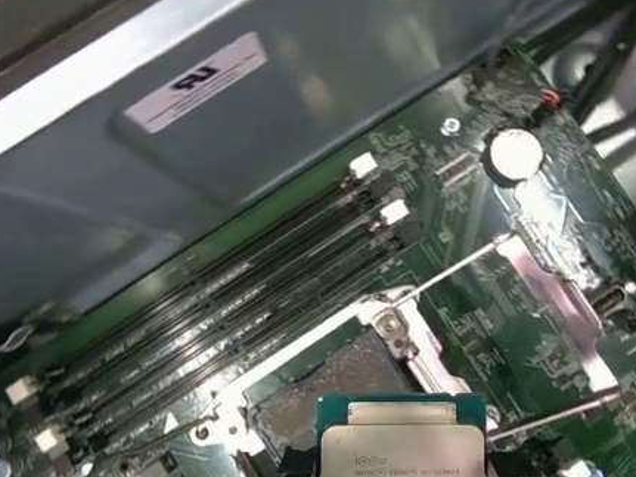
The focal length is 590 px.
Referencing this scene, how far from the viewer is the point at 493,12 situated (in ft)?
0.649

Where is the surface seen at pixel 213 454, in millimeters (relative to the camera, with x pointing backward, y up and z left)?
(-227, -83, 40)

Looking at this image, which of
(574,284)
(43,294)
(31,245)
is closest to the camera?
(31,245)

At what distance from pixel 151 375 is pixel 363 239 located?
9.8 centimetres

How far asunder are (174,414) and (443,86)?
6.61 inches

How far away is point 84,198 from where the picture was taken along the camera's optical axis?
146 mm

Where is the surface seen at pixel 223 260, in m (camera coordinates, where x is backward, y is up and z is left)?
(-0.231, -0.009, 0.036)

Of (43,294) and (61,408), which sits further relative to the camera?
(61,408)

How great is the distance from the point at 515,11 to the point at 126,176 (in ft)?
0.481

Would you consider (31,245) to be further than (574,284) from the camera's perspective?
No

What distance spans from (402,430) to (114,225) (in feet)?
0.328

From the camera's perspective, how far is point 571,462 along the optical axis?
0.663ft

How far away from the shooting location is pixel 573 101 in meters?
0.240

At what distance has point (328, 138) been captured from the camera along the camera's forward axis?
0.729 feet

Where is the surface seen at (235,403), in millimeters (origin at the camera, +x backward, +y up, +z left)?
(-227, -64, 32)

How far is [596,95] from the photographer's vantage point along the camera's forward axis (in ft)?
0.786

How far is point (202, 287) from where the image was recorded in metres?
0.232

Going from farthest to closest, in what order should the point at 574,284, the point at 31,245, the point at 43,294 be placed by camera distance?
the point at 574,284
the point at 43,294
the point at 31,245

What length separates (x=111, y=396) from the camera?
23.0cm

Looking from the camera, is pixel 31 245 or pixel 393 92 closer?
pixel 31 245

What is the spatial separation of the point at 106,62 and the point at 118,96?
27mm

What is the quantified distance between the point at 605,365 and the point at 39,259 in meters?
0.201

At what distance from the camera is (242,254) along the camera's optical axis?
9.09 inches
